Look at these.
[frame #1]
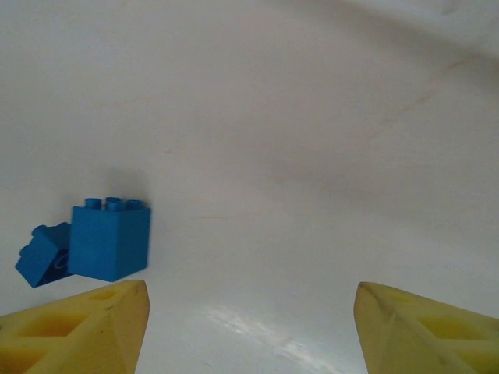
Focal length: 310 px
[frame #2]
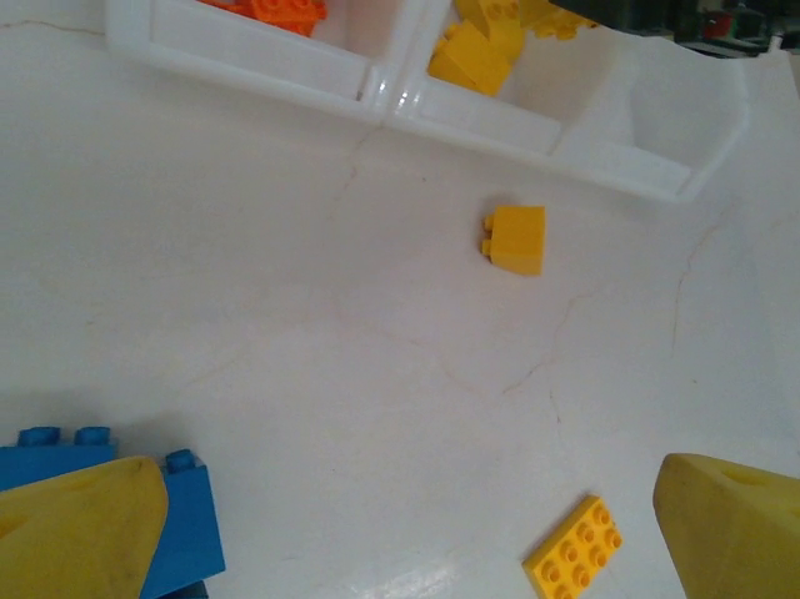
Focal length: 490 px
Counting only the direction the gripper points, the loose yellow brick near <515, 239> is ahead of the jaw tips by 19.9 cm.
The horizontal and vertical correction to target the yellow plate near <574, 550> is 9.5 cm to the right and 17.2 cm down.
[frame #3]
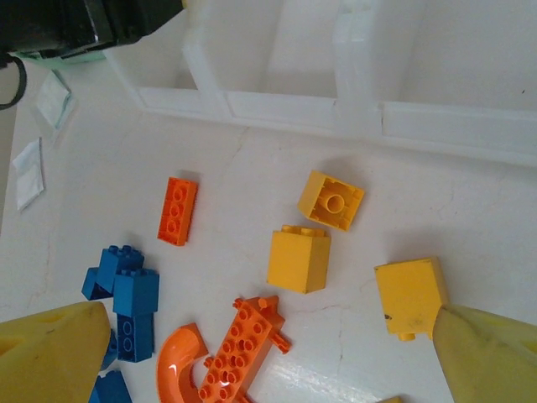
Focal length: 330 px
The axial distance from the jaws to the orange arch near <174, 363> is 13.1 cm.
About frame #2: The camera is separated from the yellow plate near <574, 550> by 27.2 cm.
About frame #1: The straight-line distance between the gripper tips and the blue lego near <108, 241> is 10.5 cm.
